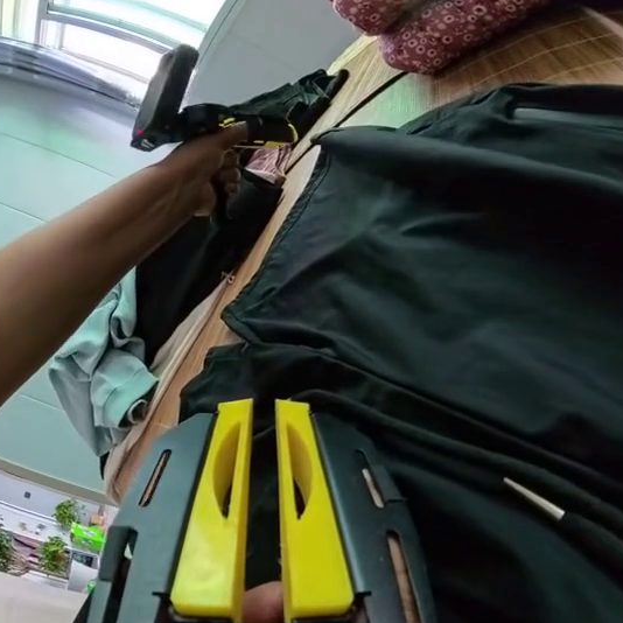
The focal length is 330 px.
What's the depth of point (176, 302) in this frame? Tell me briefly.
Looks like 87.4 cm.
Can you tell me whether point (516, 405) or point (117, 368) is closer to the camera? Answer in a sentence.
Point (516, 405) is the nearer one.
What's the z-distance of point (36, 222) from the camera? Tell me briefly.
Roughly 225.9 cm from the viewpoint.
